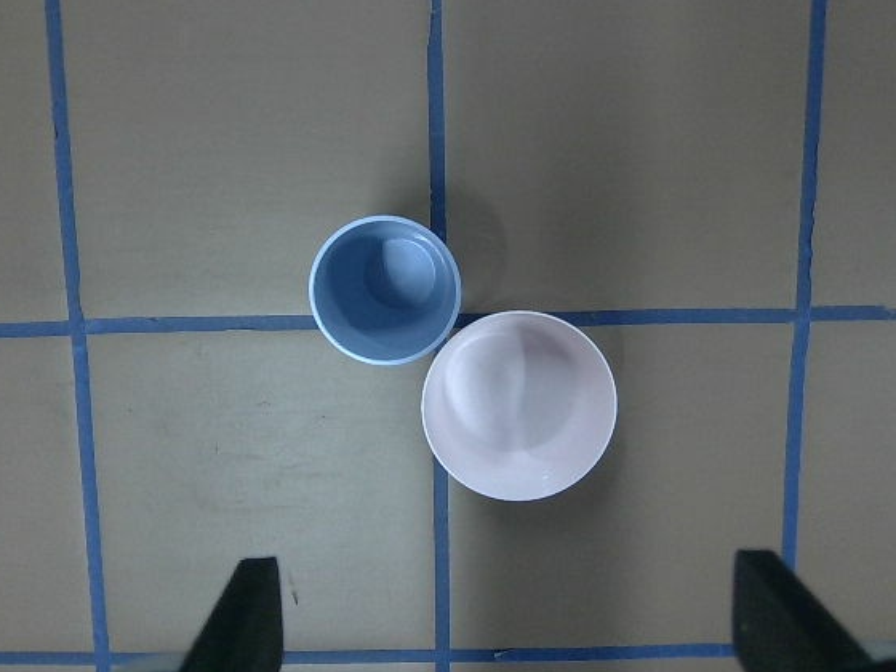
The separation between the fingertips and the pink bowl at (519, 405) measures 337 mm.
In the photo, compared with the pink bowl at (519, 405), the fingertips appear lower.
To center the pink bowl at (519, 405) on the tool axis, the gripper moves 35 mm right and 48 mm down.
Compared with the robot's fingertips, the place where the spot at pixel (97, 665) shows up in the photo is lower.
